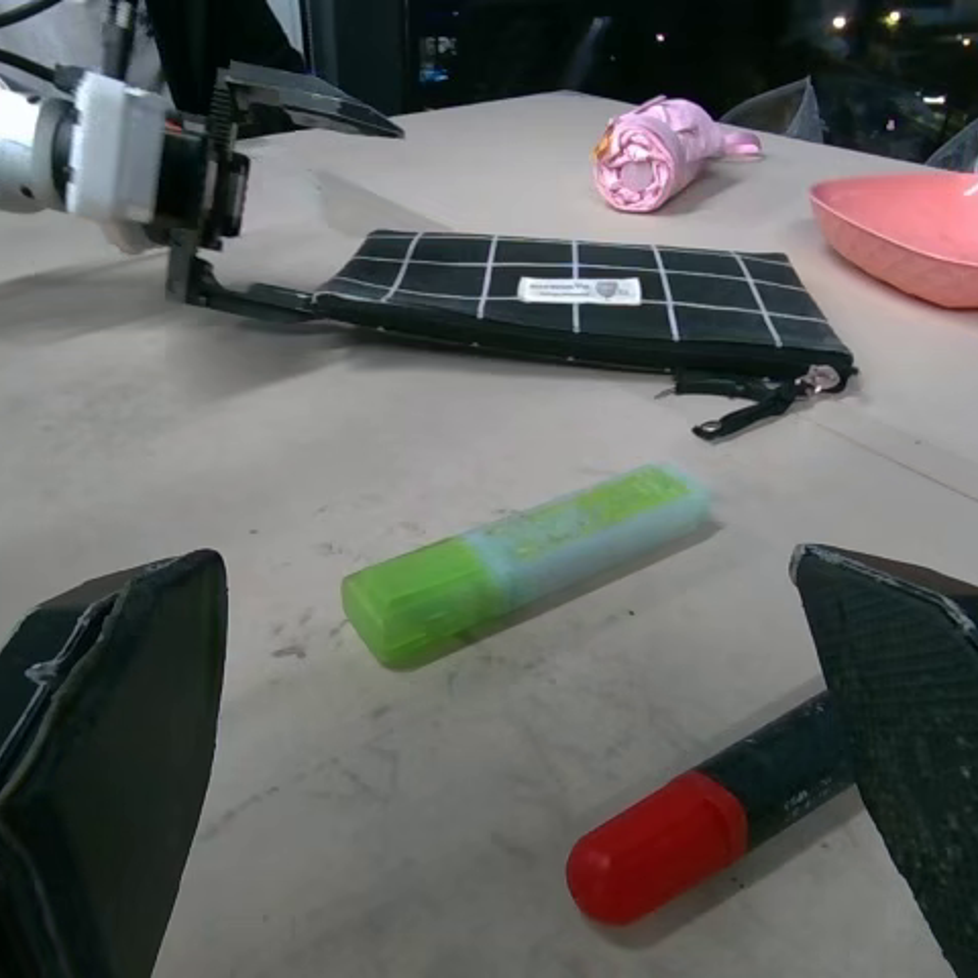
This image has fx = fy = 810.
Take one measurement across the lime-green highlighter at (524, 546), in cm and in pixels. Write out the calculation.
True size ≈ 2.5 cm
Endpoints: (513, 516), (543, 598)
Size in the image = √((543 − 513)² + (598 − 516)²) = 87 px
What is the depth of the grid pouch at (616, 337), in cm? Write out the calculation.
True size ≈ 20.8 cm
Endpoints: (335, 319), (850, 353)
Size in the image = √((850 − 335)² + (353 − 319)²) = 516 px
Distance from the camera = focal length × true size / size in the image = 810 × 20.8 / 516 = 32.7 cm
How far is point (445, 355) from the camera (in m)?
0.346
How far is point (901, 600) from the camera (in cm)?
7.8
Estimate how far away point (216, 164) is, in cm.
31.6
